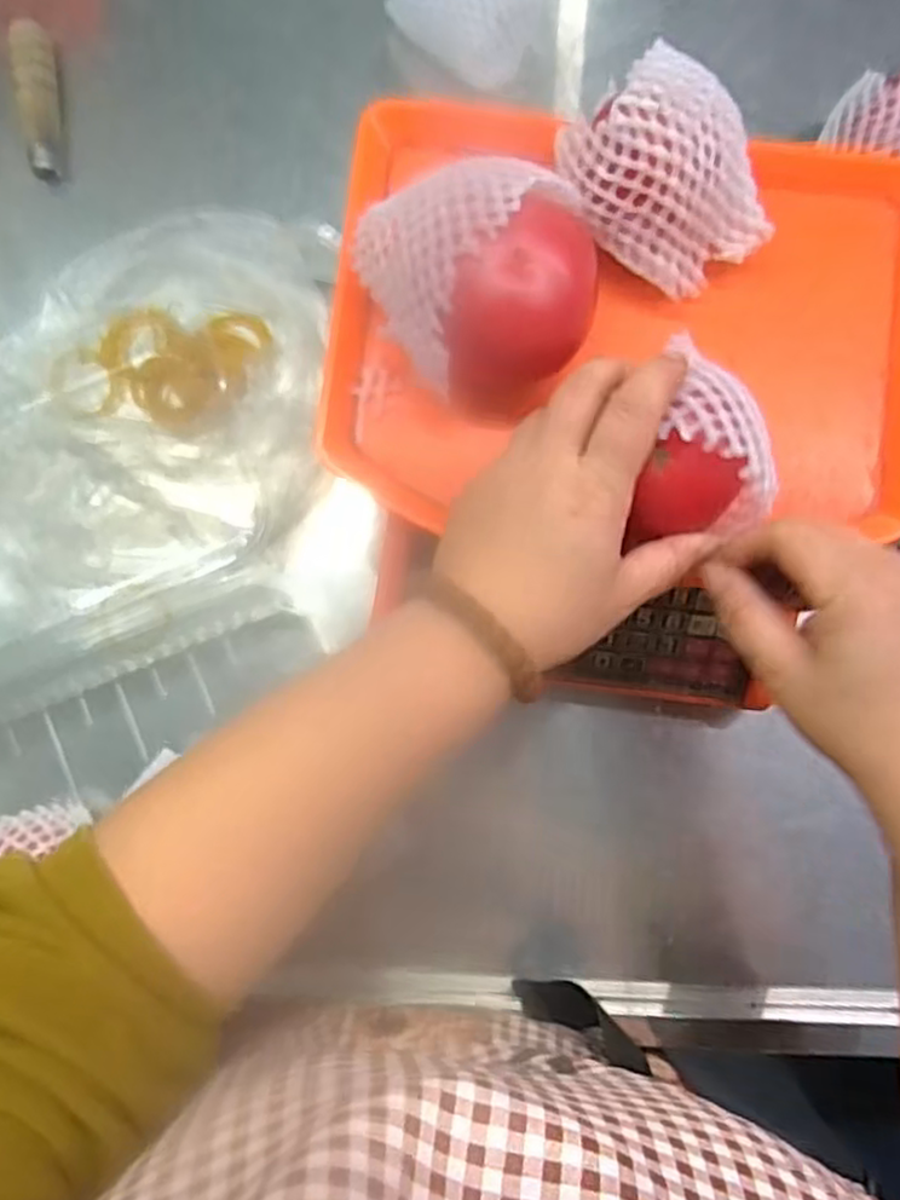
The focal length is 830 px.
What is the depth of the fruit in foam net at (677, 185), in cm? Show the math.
Edges: (602, 101), (747, 257)
Real span ~ 9.6 cm
Span in pixels = sqrt((747 - 602)**2 + (257 - 101)**2) = 213 px
Depth = focal length * real span / span in pixels = 830 * 9.6 / 213 = 37.4 cm
